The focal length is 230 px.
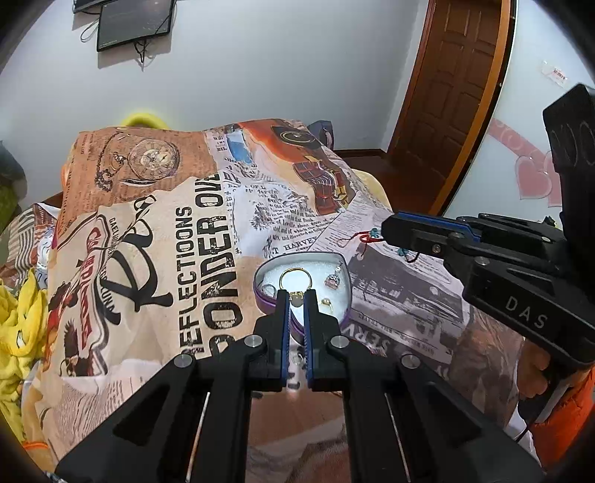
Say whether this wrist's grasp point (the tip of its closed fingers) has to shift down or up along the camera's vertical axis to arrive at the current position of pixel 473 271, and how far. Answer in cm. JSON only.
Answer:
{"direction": "up", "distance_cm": 2.2}

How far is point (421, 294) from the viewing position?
245 millimetres

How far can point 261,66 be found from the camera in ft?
3.400

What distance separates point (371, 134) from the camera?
1883 millimetres

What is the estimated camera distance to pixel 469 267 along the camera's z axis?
7.4 centimetres

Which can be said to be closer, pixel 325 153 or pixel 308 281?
pixel 308 281

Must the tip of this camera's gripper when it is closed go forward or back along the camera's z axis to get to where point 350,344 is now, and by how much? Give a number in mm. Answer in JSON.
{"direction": "back", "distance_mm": 55}

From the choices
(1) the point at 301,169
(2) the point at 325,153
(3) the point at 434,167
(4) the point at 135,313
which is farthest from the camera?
(3) the point at 434,167

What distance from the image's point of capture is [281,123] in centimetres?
67.6

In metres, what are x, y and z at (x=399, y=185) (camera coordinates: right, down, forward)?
(0.861, -0.461, 1.769)

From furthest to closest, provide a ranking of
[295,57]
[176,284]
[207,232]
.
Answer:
[295,57] > [207,232] > [176,284]

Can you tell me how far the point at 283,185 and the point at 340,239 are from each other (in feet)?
0.502

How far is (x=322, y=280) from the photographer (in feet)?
0.760

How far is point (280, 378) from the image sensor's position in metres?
0.065

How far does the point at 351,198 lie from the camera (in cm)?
41.8

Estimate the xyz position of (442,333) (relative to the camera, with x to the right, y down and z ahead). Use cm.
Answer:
(16.1, 10.5, 20.3)

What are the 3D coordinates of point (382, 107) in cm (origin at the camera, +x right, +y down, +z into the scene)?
(74.6, -117.2, 168.9)

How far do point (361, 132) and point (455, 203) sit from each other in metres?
1.119

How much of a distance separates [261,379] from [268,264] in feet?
0.561

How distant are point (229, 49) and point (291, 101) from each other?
0.557 m

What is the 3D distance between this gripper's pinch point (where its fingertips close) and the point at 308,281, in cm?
10.2

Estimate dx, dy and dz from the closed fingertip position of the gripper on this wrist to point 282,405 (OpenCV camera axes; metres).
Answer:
(-0.012, 0.100, 0.019)

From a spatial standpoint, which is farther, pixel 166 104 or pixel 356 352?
pixel 166 104

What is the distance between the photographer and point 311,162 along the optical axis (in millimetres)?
562

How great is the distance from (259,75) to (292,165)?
971 millimetres

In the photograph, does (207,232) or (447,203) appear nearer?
(207,232)

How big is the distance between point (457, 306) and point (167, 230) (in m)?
0.382
